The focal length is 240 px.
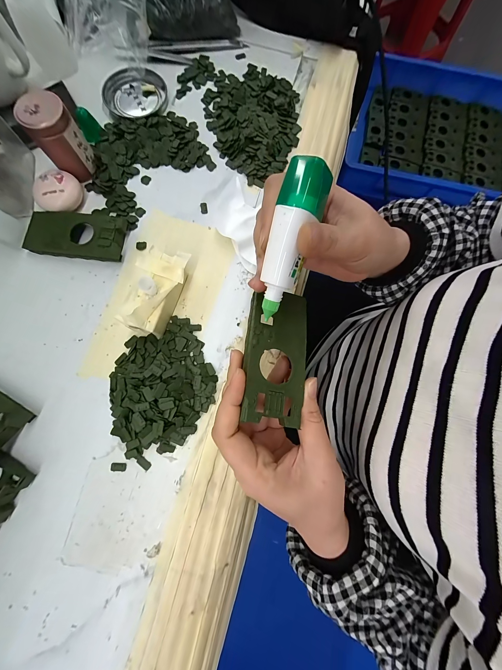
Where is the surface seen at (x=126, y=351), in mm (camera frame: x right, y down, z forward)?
(-131, 17, 252)

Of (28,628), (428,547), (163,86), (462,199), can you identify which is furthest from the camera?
(462,199)

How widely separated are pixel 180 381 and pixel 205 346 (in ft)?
0.14

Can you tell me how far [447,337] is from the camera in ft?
0.59

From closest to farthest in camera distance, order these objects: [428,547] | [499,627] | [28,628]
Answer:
[499,627], [428,547], [28,628]

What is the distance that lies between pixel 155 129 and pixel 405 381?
39.0cm

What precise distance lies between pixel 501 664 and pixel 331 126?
18.69 inches

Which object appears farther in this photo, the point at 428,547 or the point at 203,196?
the point at 203,196

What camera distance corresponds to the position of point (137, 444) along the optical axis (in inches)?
9.08

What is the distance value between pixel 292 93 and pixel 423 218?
0.26 metres

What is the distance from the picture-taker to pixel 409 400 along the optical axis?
0.622 ft

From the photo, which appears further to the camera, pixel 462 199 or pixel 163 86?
pixel 462 199

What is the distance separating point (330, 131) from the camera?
0.31m

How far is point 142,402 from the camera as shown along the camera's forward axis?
0.743 ft

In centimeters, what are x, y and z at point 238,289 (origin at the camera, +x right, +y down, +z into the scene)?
(-1.4, -5.1, 27.0)

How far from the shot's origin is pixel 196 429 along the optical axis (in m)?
0.24

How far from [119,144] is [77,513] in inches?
15.77

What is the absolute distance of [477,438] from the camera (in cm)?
14.5

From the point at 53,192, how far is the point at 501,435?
43.0cm

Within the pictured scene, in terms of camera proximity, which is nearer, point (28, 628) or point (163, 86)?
point (28, 628)

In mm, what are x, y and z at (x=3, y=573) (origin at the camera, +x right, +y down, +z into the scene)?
(-220, 212, 213)

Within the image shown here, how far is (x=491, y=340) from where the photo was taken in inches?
6.18

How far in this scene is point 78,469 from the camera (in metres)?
0.23
